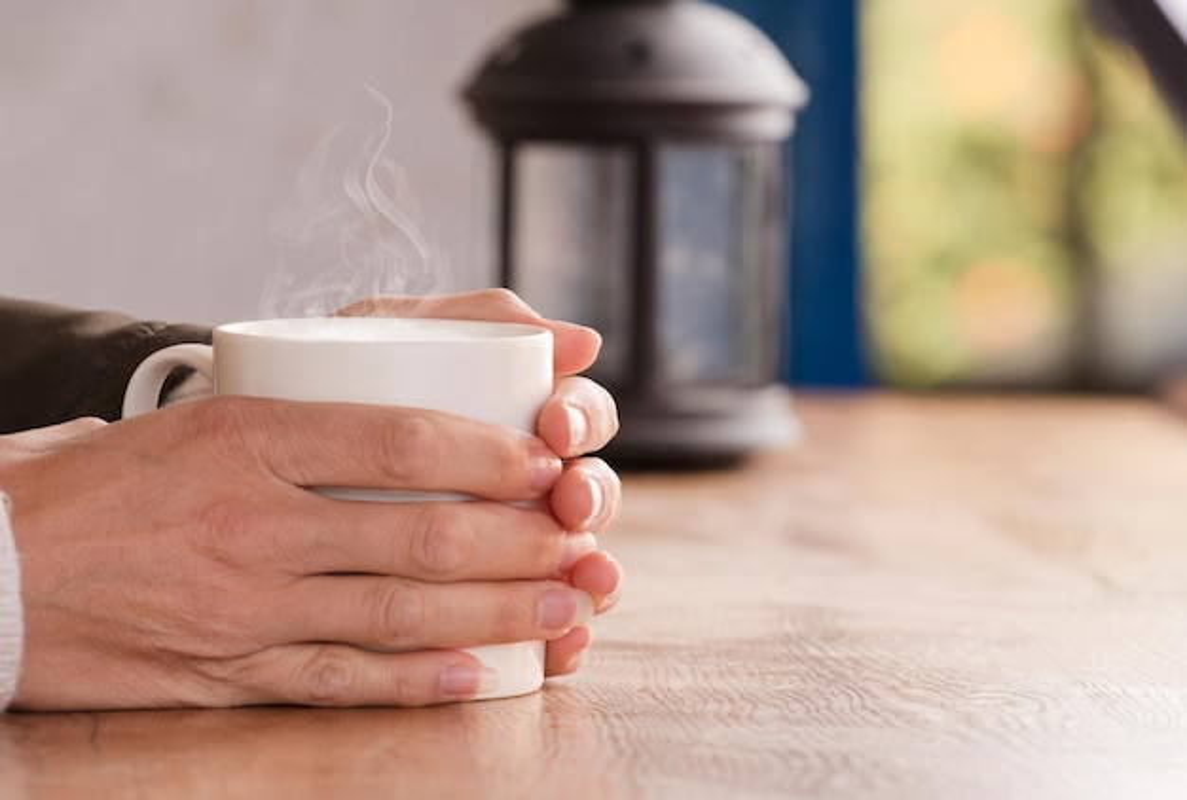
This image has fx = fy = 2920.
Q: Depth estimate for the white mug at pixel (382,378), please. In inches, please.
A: ~26.7 inches.
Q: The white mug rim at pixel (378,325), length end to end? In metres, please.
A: ~0.083 metres.
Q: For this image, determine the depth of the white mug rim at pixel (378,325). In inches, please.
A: ~28.7 inches.
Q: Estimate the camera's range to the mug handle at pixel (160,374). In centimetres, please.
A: ~73.3 centimetres.
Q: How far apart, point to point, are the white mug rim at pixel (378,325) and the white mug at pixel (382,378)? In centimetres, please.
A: ~5.3 centimetres.
